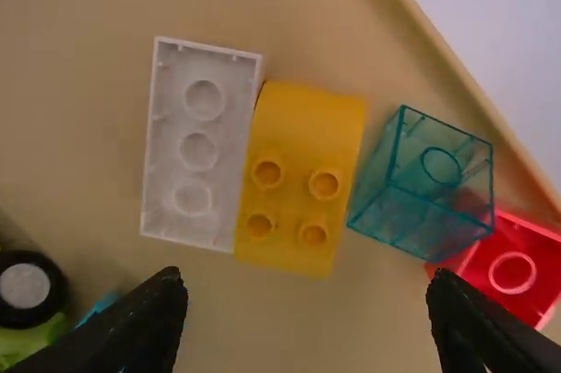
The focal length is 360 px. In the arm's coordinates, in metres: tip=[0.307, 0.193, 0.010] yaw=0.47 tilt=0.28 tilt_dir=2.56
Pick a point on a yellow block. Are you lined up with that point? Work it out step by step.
Yellow block: pixel (298, 180)
Going straight down, the gripper lands at: (311, 261)
Gap right in the picture ≈ -0.004 m
Gap up in the picture ≈ 0.026 m
Picture right, in the arm's axes = (cos(yaw), sin(yaw)) = (cos(0.47), sin(0.47)) = (0.892, 0.453)
Picture up, in the arm's axes = (-sin(yaw), cos(yaw)) = (-0.453, 0.892)
Move = gap right × picture right + gap up × picture up = -0.004 × (0.892, 0.453) + 0.026 × (-0.453, 0.892) = (-0.015, 0.021) m
Target = tip + move = (0.307, 0.193) + (-0.015, 0.021) = (0.292, 0.214) m
Length of the move = √((-0.015)² + 0.021²) = 0.026 m
Lined up (within 0.02 m)? 0.026 ≥ 0.02, so no
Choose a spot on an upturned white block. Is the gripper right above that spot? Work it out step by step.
Upturned white block: pixel (199, 145)
Going straight down, the gripper lands at: (311, 261)
Gap right in the picture ≈ -0.036 m
Gap up in the picture ≈ 0.034 m
Picture right, in the arm's axes = (cos(yaw), sin(yaw)) = (cos(0.47), sin(0.47)) = (0.892, 0.453)
Picture up, in the arm's axes = (-sin(yaw), cos(yaw)) = (-0.453, 0.892)
Move = gap right × picture right + gap up × picture up = -0.036 × (0.892, 0.453) + 0.034 × (-0.453, 0.892) = (-0.048, 0.014) m
Target = tip + move = (0.307, 0.193) + (-0.048, 0.014) = (0.259, 0.207) m
Length of the move = √((-0.048)² + 0.014²) = 0.050 m
Lined up (within 0.02 m)? 0.050 ≥ 0.02, so no
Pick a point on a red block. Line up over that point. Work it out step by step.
Red block: pixel (519, 269)
Going straight down, the gripper lands at: (311, 261)
Gap right in the picture ≈ 0.061 m
Gap up in the picture ≈ -0.002 m
Picture right, in the arm's axes = (cos(yaw), sin(yaw)) = (cos(0.47), sin(0.47)) = (0.892, 0.453)
Picture up, in the arm's axes = (-sin(yaw), cos(yaw)) = (-0.453, 0.892)
Move = gap right × picture right + gap up × picture up = 0.061 × (0.892, 0.453) + (-0.002) × (-0.453, 0.892) = (0.055, 0.026) m
Target = tip + move = (0.307, 0.193) + (0.055, 0.026) = (0.362, 0.219) m
Length of the move = √(0.055² + 0.026²) = 0.061 m
Lined up before moving (within 0.02 m)? 0.061 ≥ 0.02, so no
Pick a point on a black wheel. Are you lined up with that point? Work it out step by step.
Black wheel: pixel (27, 290)
Going straight down, the gripper lands at: (311, 261)
Gap right in the picture ≈ -0.102 m
Gap up in the picture ≈ -0.019 m
Picture right, in the arm's axes = (cos(yaw), sin(yaw)) = (cos(0.47), sin(0.47)) = (0.892, 0.453)
Picture up, in the arm's axes = (-sin(yaw), cos(yaw)) = (-0.453, 0.892)
Move = gap right × picture right + gap up × picture up = -0.102 × (0.892, 0.453) + (-0.019) × (-0.453, 0.892) = (-0.082, -0.063) m
Target = tip + move = (0.307, 0.193) + (-0.082, -0.063) = (0.225, 0.130) m
Length of the move = √((-0.082)² + (-0.063)²) = 0.103 m
Lined up (within 0.02 m)? 0.103 ≥ 0.02, so no
